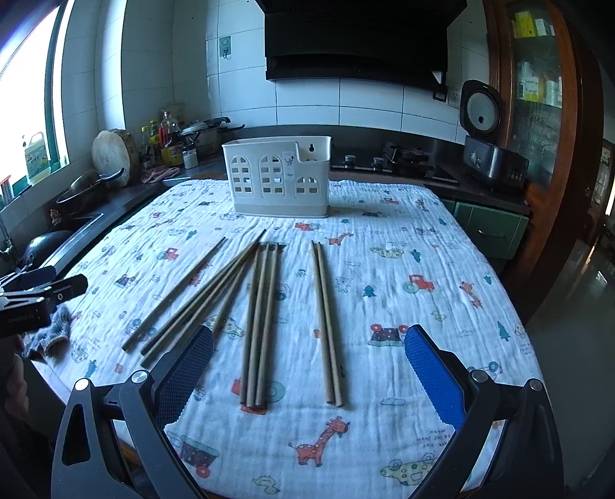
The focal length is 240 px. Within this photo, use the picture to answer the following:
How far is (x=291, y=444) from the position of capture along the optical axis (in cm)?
14.0

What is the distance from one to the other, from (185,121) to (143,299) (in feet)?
4.391

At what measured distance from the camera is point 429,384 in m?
0.078

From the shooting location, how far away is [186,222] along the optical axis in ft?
1.439

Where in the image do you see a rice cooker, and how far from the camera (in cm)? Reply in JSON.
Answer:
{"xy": [484, 154], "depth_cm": 68.6}

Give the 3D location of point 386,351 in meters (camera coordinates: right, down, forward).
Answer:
(0.076, 0.086, 0.205)

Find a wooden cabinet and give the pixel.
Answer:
(538, 77)

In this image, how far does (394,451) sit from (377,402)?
0.048 metres

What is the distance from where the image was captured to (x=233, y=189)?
42.8cm

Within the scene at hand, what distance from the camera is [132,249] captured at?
1.180 ft

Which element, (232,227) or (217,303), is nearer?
(217,303)

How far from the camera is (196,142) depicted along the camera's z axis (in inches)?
37.77

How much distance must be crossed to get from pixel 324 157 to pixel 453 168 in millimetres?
892

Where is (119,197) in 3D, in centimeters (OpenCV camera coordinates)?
(-74.4, -25.7, 70.2)

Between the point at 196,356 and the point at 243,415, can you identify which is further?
the point at 243,415

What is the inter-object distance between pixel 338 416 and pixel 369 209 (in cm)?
39.1

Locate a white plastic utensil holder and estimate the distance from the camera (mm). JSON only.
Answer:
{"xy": [278, 175], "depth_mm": 388}

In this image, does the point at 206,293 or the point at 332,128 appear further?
the point at 332,128

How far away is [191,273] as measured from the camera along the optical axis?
0.302 meters

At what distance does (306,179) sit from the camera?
1.276ft
